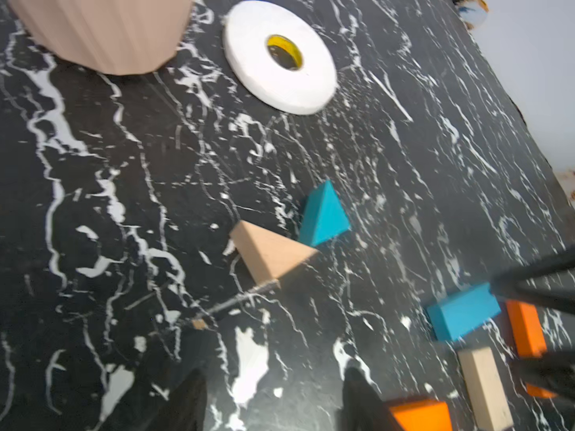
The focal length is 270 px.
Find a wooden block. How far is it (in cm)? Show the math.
Location: (489, 403)
Endpoints: (468, 394), (502, 385)
Size in the image = √((502 − 468)² + (394 − 385)²) = 35 px
Real size ≈ 3.2 cm
Distance from the camera = focal length × real size ÷ size in the image = 270 × 3.2 ÷ 35 = 24.7 cm
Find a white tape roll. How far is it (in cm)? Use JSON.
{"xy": [264, 28], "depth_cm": 26.2}
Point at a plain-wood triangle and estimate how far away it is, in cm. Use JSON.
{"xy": [272, 255], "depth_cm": 17.0}
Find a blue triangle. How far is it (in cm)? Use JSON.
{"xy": [325, 220], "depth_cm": 19.6}
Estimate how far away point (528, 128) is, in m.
0.522
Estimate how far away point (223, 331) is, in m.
0.173
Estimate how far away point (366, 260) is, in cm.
24.0
